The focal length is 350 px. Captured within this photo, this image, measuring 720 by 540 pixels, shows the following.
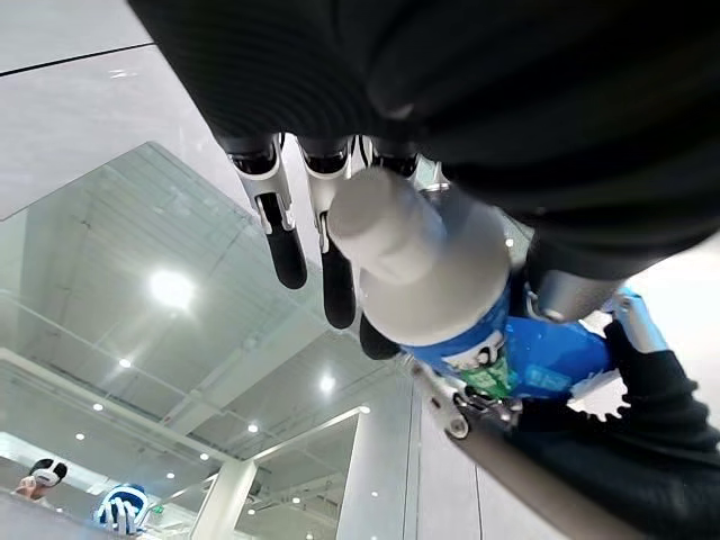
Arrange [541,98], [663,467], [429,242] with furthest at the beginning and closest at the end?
[663,467] > [429,242] > [541,98]

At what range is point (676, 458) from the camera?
0.147 meters

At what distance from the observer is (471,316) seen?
0.115 meters

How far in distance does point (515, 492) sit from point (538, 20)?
19.7 cm

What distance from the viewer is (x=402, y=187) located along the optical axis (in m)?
0.096

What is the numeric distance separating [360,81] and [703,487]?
7.64 inches

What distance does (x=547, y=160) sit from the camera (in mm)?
51

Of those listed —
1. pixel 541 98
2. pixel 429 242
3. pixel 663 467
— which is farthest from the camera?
pixel 663 467

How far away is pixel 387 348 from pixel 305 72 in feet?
0.411

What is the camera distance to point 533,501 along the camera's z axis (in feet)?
0.541

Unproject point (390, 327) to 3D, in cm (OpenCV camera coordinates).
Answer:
(0.8, 1.3, 11.9)

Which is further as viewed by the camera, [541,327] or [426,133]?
[541,327]

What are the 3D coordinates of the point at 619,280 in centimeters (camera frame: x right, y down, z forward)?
(6.4, -0.2, 9.0)

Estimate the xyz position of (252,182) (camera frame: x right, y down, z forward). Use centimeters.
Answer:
(-4.3, -4.0, 13.3)

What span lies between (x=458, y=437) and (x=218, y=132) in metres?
0.179

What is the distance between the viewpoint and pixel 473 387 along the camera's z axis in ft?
0.591

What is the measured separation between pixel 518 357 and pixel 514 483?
0.213 ft

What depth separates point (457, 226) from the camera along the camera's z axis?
0.360 feet

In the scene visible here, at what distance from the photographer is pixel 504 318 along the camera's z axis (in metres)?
0.129

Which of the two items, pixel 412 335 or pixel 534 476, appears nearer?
pixel 412 335

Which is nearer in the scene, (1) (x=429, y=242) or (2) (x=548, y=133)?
(2) (x=548, y=133)

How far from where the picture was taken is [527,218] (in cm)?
7.0

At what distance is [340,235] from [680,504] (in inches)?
6.63
